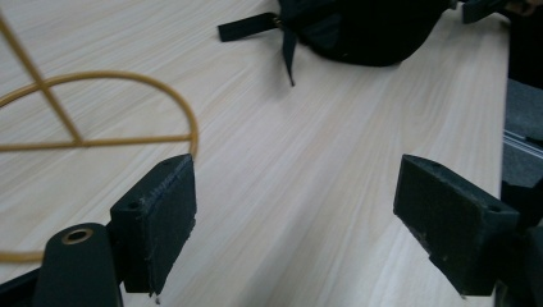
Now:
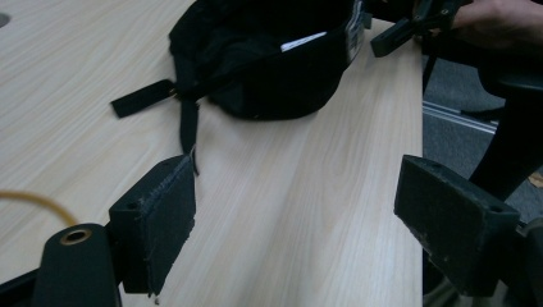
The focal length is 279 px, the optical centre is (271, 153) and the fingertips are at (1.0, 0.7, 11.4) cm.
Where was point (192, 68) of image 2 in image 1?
[295, 3]
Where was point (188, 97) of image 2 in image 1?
[290, 26]
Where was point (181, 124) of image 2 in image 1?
[283, 45]
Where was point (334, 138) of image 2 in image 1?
[415, 87]
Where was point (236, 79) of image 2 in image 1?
[336, 11]
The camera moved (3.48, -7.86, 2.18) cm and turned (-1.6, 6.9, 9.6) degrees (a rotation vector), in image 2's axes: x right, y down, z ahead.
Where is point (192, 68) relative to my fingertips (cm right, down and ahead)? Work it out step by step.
Same point in image 1: (295, 3)
Lens distortion: small
With the camera's turn undone = (295, 3) rotated by (1.6, -6.9, -9.6) degrees = (235, -7)
Disparity in y = -7 − 68 = -75 px
Pixels from centre = -7 − 153 = -160 px
Depth = (focal length × move down − pixels from centre × move ahead) / disparity = (279 × (-7.86) − (-160) × 2.18) / (-75) = (-2192.94 − (-348.8)) / (-75) = -1844.14 / (-75) = 24.6 cm
Right of the camera = (x − centre x) × depth / focal length = (192 − 271) × 24.6 / 279 = -7.0 cm
Down from the camera = (y − centre y) × depth / focal length = (68 − 153) × 24.6 / 279 = -7.5 cm
From the fingertips = (right, down, depth) − fingertips = (-7.0, -7.5, 24.6) − (1.0, 0.7, 11.4) = (-8.0, -8.2, 13.2) cm
Between the fingers? no
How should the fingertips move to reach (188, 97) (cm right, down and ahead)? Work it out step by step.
Same point in image 1: (290, 26)
Lens distortion: small
With the camera's turn undone = (290, 26) rotated by (1.6, -6.9, -9.6) degrees = (234, 17)
Disparity in y = 17 − 97 = -80 px
Pixels from centre = 17 − 153 = -136 px
Depth = (focal length × move down − pixels from centre × move ahead) / disparity = (279 × (-7.86) − (-136) × 2.18) / (-80) = (-2192.94 − (-296.48)) / (-80) = -1896.46 / (-80) = 23.7 cm
Right of the camera = (x − centre x) × depth / focal length = (188 − 271) × 23.7 / 279 = -7.1 cm
Down from the camera = (y − centre y) × depth / focal length = (97 − 153) × 23.7 / 279 = -4.8 cm
From the fingertips = (right, down, depth) − fingertips = (-7.1, -4.8, 23.7) − (1.0, 0.7, 11.4) = (-8.1, -5.5, 12.3) cm
Between the fingers? no
